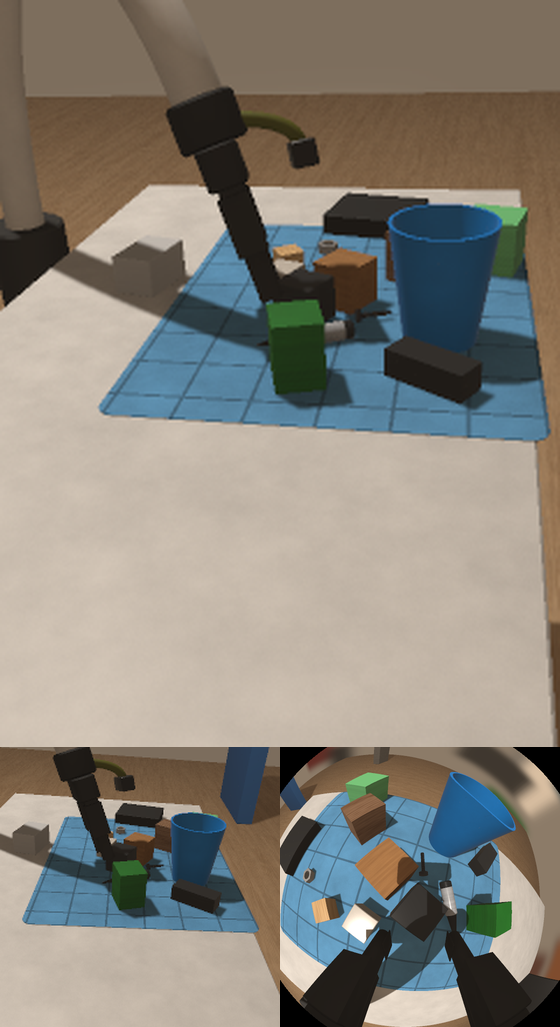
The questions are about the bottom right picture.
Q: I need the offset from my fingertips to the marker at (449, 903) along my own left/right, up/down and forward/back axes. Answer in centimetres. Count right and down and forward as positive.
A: [+3.9, -2.9, +3.5]
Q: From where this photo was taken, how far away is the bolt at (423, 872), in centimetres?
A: 13.2
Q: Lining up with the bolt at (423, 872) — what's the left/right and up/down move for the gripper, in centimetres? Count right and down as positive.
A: [+0.6, -6.8]
